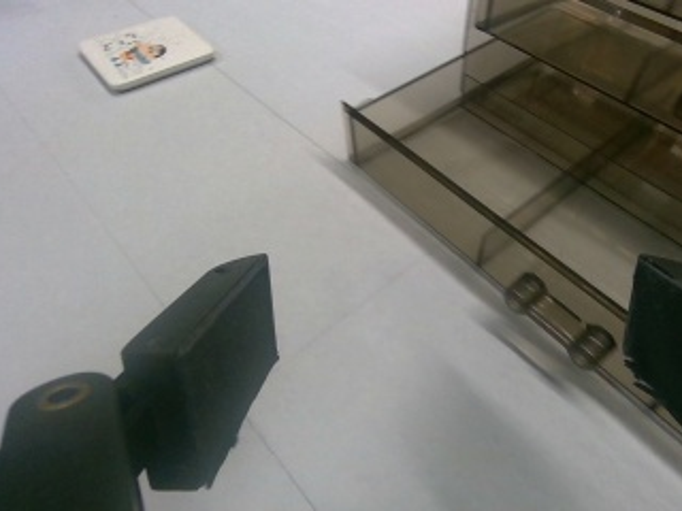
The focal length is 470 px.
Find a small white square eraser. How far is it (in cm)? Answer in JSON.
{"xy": [156, 47], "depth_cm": 25.2}
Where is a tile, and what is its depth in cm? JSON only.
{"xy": [410, 420], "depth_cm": 13.9}
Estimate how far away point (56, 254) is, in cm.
17.3
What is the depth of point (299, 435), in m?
0.14
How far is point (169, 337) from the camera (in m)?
0.07
